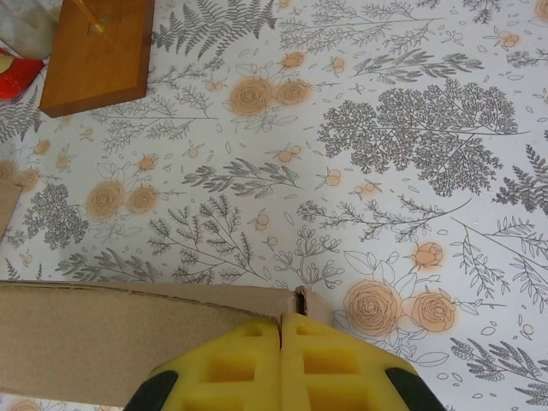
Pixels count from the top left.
Prompt: For this image, determine the depth of the point at column 336, row 132. In cm, please.
Response: ~29.3 centimetres.

Prompt: Which object lies further away from the lens, the point at column 281, row 350 or the point at column 87, row 248?
Response: The point at column 87, row 248.

Prompt: Compared with the point at column 237, row 190, is the point at column 117, row 352 closer to the camera?
Response: Yep.

Prompt: how far is the point at column 281, row 350 from the point at column 117, row 352 in real life
In cm, please.
Response: ~7.6 centimetres.

Prompt: Please report the distance between the lens and the point at column 179, row 120. In cm, please.
Response: ~33.6 centimetres.

